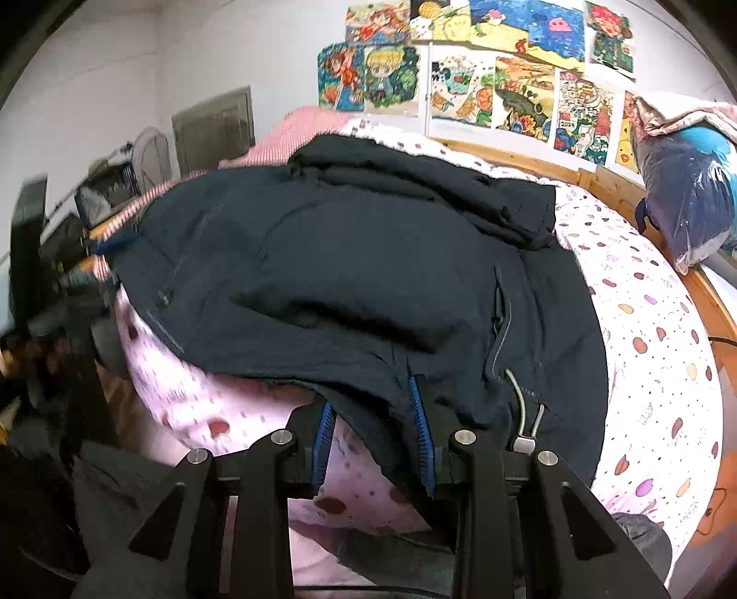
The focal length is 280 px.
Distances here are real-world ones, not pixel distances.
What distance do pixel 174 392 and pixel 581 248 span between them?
47.5cm

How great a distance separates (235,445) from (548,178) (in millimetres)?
1254

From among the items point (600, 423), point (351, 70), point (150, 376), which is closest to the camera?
point (600, 423)

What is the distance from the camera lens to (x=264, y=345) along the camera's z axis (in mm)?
133

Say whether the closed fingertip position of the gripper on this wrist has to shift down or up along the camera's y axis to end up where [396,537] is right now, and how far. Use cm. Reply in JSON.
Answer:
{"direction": "down", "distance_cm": 13.4}

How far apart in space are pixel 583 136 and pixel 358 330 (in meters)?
1.28

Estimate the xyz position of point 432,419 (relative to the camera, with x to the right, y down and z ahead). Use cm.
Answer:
(2.0, 3.5, 8.5)

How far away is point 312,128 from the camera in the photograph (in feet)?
2.04

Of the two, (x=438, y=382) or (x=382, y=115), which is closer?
(x=438, y=382)

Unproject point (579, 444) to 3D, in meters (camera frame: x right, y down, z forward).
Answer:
(0.119, 0.076, 0.116)

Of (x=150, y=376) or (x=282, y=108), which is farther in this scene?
(x=282, y=108)

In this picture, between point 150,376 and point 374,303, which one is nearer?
point 374,303

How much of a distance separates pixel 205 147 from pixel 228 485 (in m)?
2.24

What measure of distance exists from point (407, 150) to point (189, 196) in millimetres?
587

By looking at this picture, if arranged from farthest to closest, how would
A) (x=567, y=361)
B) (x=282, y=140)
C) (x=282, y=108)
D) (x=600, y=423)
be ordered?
1. (x=282, y=108)
2. (x=282, y=140)
3. (x=567, y=361)
4. (x=600, y=423)

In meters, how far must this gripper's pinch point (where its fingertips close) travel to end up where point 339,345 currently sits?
0.03

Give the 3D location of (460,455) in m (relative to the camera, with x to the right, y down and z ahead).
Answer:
(0.025, 0.040, 0.070)

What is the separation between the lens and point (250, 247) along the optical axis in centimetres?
18.1

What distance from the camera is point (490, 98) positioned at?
0.84 metres

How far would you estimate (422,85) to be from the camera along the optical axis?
90.6cm

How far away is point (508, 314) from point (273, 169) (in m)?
0.29

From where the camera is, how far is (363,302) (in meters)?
0.15

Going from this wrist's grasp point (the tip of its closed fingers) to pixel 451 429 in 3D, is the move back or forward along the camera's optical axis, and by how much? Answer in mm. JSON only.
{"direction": "back", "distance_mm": 49}

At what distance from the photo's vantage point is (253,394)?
0.579ft

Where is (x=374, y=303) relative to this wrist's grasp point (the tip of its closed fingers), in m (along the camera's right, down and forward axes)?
(0.001, -0.040, 0.021)

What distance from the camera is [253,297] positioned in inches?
5.94

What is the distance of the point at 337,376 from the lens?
11.7 centimetres
